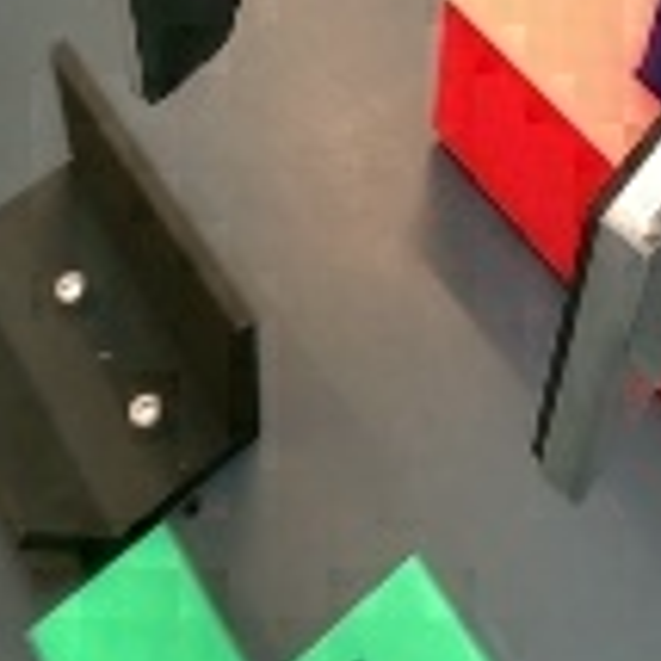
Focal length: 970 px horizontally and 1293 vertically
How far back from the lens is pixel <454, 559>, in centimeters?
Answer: ~31.2 centimeters.
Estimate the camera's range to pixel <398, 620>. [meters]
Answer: ~0.269 meters.
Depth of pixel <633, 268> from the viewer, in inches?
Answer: ~4.3 inches.
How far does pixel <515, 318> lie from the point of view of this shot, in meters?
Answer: ~0.358 meters.
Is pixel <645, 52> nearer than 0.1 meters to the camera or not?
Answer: No.
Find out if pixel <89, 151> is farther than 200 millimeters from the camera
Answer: Yes.
